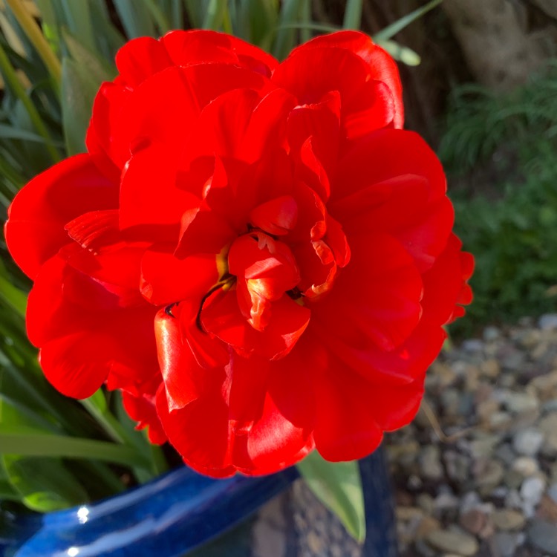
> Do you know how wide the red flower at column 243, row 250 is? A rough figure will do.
Roughly 0.11 metres.
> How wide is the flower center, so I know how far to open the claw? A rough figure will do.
Roughly 0.02 metres.
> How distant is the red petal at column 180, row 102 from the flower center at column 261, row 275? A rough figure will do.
Roughly 0.05 metres.
